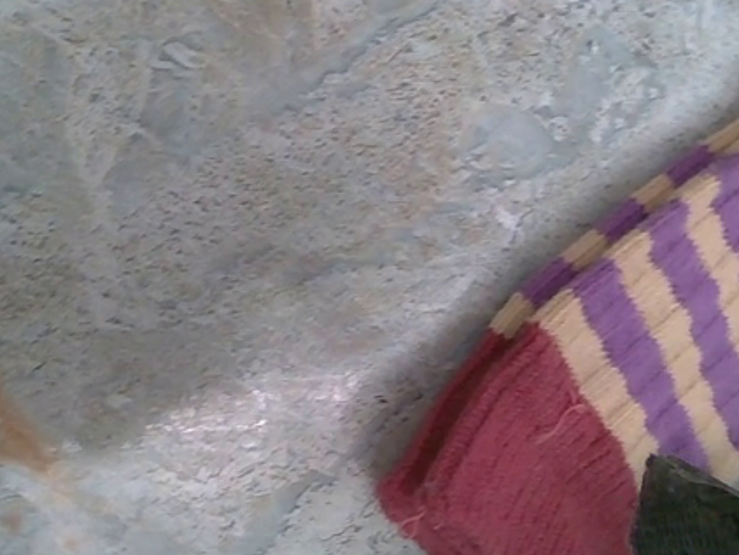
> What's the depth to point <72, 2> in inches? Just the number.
3.9
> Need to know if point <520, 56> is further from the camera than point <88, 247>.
yep
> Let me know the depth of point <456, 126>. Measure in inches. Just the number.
5.4
